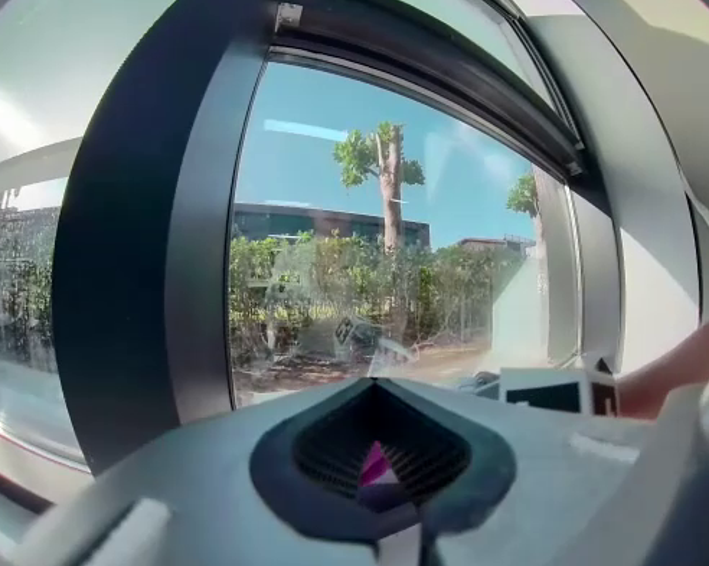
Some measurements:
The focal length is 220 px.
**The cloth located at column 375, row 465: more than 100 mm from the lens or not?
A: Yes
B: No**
A

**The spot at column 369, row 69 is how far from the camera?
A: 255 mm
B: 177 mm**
A

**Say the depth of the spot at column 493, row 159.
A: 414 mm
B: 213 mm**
A

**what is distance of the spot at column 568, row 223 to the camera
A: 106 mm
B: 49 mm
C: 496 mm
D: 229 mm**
C

